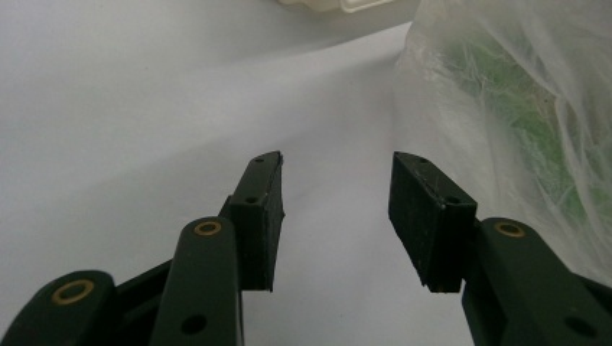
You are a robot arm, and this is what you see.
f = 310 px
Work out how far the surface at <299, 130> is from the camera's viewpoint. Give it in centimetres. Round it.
I'd say 16 centimetres.
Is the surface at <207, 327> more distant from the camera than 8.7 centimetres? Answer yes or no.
no
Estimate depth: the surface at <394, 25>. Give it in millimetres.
About 217 millimetres from the camera.
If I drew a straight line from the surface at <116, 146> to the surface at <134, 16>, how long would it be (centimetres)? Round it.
Straight line: 7 centimetres.
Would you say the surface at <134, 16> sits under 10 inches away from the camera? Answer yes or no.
yes
